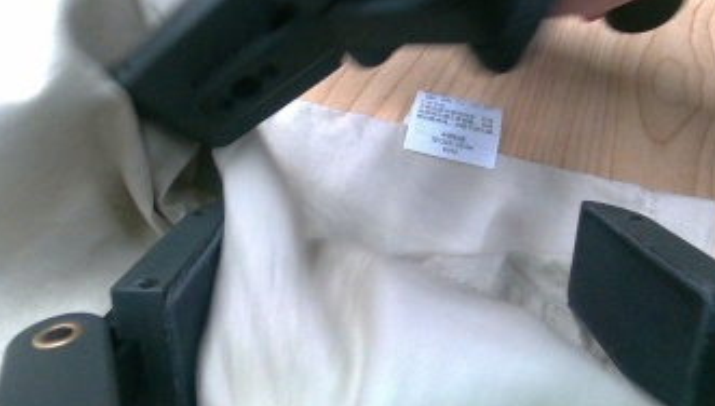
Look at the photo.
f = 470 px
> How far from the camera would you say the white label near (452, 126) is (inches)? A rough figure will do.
6 inches
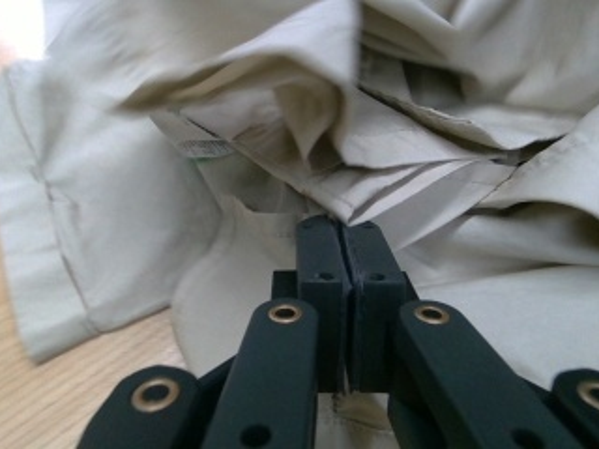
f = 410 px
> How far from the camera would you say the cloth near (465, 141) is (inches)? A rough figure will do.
6 inches
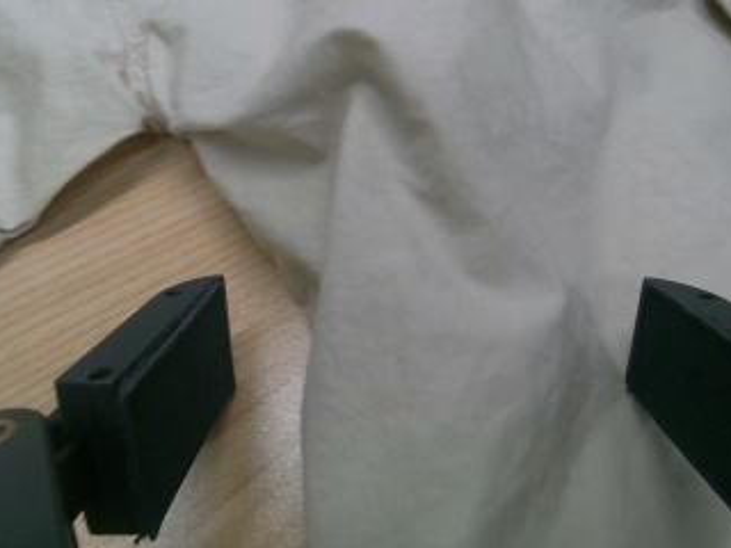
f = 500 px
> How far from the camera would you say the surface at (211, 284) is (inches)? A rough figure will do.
3 inches
